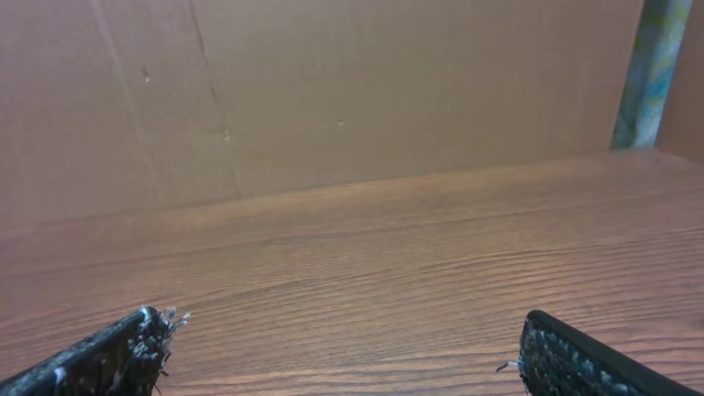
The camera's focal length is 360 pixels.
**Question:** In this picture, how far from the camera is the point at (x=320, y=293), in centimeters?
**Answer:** 38.7 centimeters.

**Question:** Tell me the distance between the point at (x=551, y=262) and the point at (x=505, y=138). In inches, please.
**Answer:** 11.7 inches.

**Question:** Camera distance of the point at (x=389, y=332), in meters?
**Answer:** 0.327 meters.

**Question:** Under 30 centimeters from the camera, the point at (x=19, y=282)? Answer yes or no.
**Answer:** No.

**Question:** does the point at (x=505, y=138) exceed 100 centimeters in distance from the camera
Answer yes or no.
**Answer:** No.

